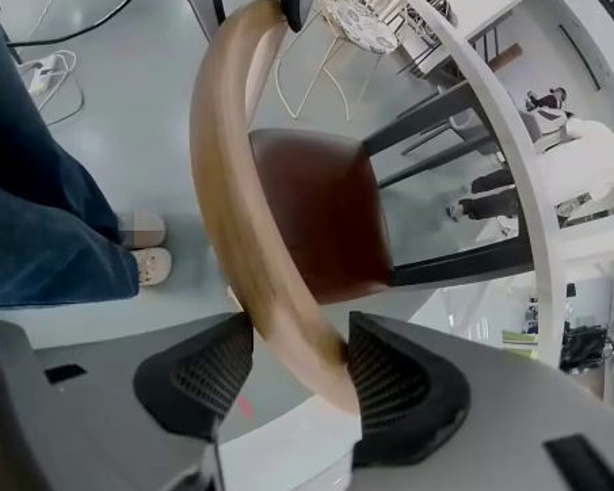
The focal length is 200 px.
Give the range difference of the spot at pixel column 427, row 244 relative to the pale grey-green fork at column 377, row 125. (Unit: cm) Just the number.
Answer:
pale grey-green fork not found
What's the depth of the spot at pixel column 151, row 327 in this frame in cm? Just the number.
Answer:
57.9
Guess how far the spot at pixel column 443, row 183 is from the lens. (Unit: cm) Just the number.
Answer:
144.0
